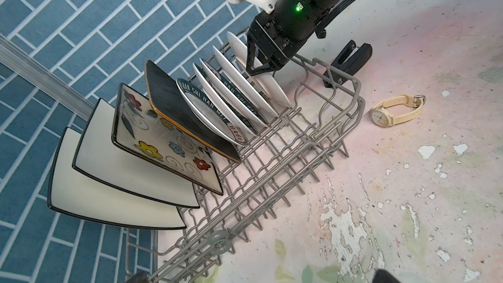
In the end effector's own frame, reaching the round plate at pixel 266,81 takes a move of 0.4 inches right, 0.2 inches up and 12.9 inches forward.
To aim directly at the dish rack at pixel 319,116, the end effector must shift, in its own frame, down.
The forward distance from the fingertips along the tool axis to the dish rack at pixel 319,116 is 13.2 inches.
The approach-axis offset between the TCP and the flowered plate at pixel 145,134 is 11.0 inches.
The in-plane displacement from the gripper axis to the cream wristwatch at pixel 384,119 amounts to 7.5 inches right and 1.4 inches down.
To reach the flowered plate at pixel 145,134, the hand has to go left.
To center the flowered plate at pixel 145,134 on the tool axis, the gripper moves 7.5 inches left and 2.6 inches down.
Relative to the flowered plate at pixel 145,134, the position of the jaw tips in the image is lower.
